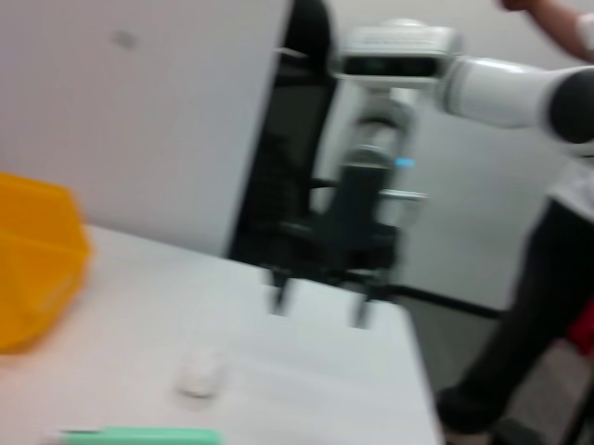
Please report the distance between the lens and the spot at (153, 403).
~471 mm

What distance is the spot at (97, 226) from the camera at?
~839 mm

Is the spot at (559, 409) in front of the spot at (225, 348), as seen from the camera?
No

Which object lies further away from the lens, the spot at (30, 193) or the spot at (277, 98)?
The spot at (277, 98)

